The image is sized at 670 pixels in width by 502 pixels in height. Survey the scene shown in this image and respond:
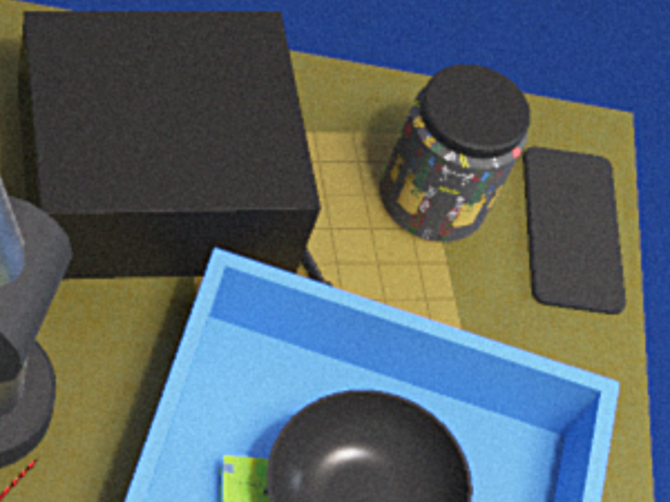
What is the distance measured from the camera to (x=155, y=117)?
1.167 m

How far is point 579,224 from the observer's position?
51.49 inches

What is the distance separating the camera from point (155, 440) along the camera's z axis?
40.87 inches

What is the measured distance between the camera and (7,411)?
106.6 cm

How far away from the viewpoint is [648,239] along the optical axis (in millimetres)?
2447
